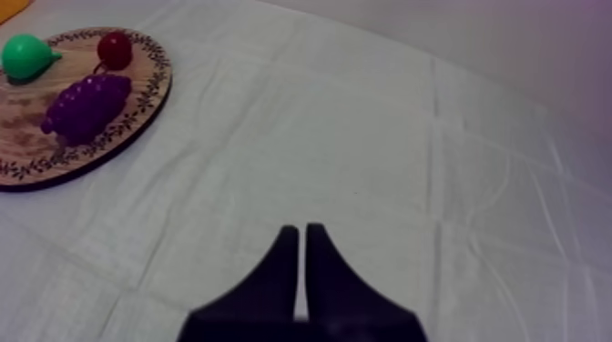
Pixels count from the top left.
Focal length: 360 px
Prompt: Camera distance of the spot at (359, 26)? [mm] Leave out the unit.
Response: 587

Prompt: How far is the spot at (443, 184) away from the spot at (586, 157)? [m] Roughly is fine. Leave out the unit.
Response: 0.38

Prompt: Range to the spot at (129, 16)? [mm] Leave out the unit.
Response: 491

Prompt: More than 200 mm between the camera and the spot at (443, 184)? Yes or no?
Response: yes

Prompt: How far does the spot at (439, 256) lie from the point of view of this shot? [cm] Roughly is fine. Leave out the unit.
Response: 32

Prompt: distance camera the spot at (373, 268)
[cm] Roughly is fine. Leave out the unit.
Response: 30

